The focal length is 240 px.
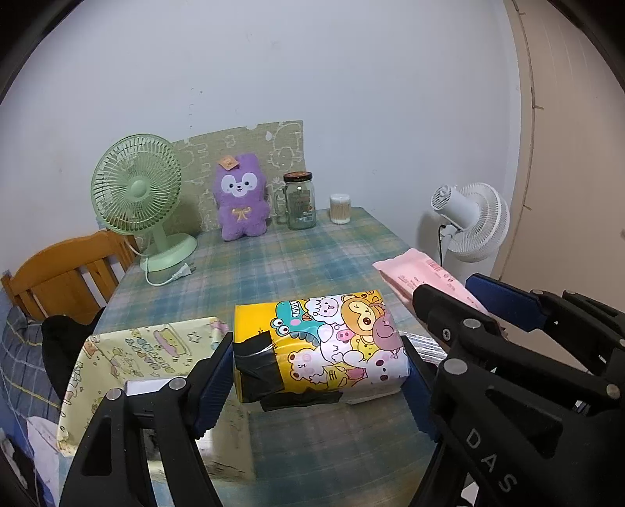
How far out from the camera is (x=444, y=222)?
0.71 m

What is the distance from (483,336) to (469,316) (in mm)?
19

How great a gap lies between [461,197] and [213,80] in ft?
2.57

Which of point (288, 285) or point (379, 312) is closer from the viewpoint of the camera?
point (379, 312)

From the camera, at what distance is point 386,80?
532 mm

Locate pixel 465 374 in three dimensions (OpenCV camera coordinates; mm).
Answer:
(41, 27, 52)

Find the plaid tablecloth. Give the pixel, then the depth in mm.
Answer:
(296, 265), 473 mm

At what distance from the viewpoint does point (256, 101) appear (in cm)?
49.7

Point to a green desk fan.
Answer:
(136, 188)

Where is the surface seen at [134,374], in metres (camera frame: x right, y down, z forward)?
(-0.235, 0.133, 0.227)

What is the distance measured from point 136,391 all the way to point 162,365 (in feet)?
0.24

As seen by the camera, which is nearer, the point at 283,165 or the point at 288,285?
the point at 288,285

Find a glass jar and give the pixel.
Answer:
(299,203)

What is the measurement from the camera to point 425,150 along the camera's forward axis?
2.275 feet

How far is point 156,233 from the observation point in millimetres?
502

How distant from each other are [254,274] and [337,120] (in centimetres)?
48.7

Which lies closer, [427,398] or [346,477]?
[427,398]

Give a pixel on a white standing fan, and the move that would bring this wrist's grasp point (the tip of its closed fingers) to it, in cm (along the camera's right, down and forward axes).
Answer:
(473,222), offset (50.9, -19.6, 51.2)

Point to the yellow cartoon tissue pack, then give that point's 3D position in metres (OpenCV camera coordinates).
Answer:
[323,343], at (0.004, 0.030, 0.098)

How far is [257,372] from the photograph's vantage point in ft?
0.29

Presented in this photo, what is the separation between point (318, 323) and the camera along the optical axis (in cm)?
10.4

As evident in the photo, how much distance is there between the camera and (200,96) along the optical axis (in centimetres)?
44.3

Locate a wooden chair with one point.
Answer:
(66, 269)
